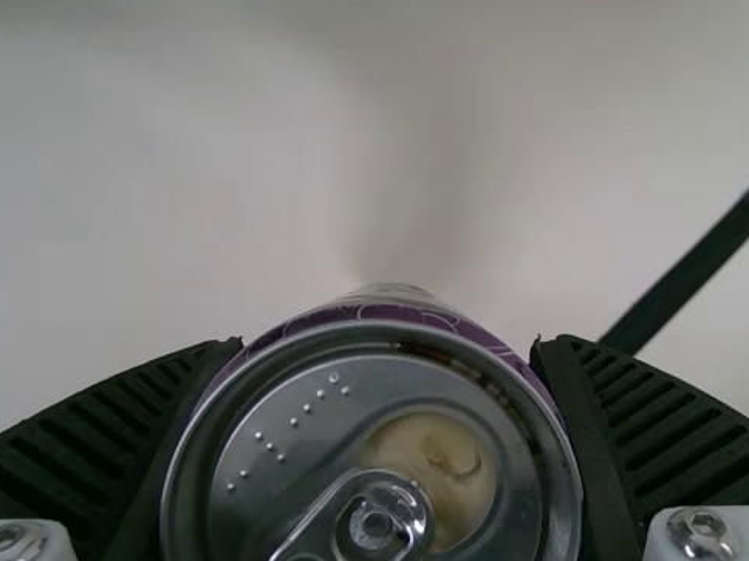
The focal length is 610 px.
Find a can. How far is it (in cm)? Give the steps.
Position in the image: (370, 513)
Edges: (166, 486), (579, 486)
Apparent size = 579 - 166 = 413 px
Real size ≈ 5.5 cm
Depth = focal length × real size / apparent size = 610 × 5.5 / 413 = 8.1 cm
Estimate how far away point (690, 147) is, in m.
0.291
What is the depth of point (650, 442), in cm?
8.5
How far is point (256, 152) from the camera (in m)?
0.267
